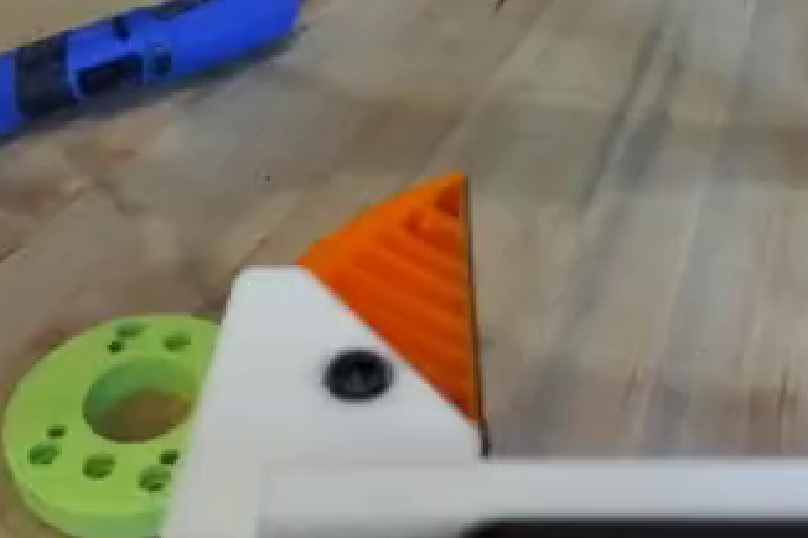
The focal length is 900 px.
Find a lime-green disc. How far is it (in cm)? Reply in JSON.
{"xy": [95, 472], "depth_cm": 30.4}
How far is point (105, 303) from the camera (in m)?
0.383
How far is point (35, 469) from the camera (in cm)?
29.5
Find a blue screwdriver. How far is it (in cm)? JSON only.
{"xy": [199, 33], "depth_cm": 51.5}
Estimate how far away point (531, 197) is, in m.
0.481
